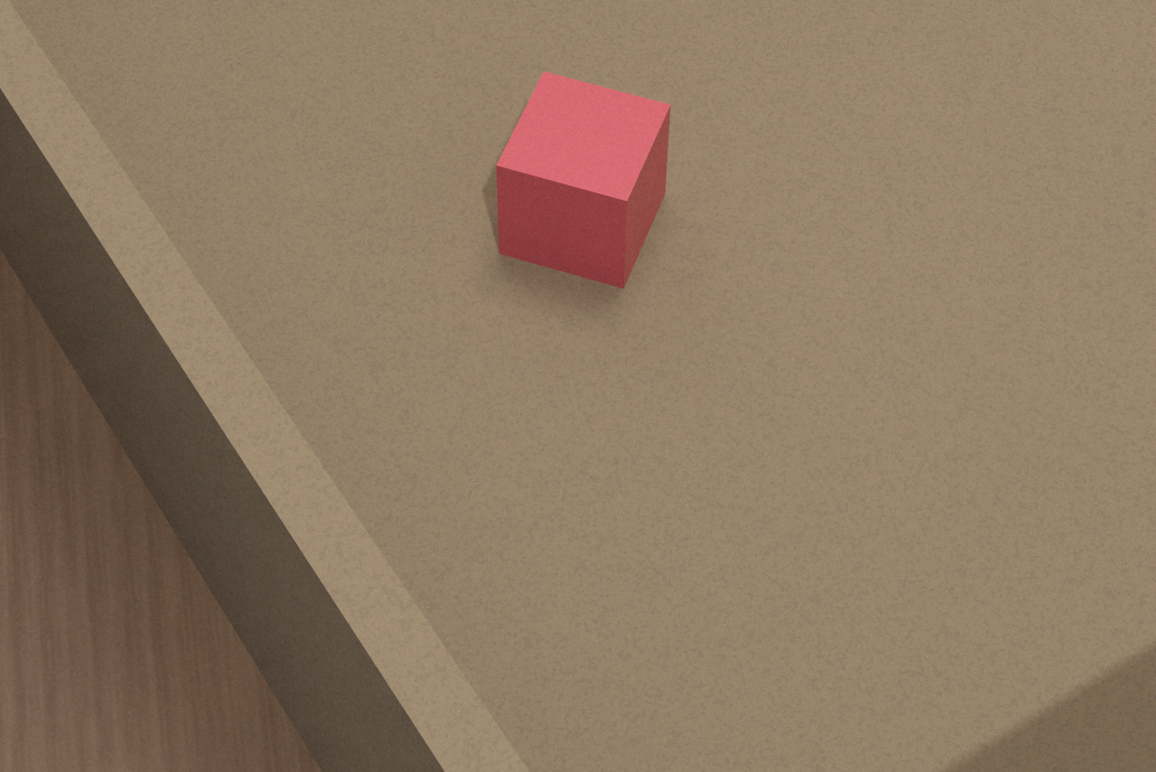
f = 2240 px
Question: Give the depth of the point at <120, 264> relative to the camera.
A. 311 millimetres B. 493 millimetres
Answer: A

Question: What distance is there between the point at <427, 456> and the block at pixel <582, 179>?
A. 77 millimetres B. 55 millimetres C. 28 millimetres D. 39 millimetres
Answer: B

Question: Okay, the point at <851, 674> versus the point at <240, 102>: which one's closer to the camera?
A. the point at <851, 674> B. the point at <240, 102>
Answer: A

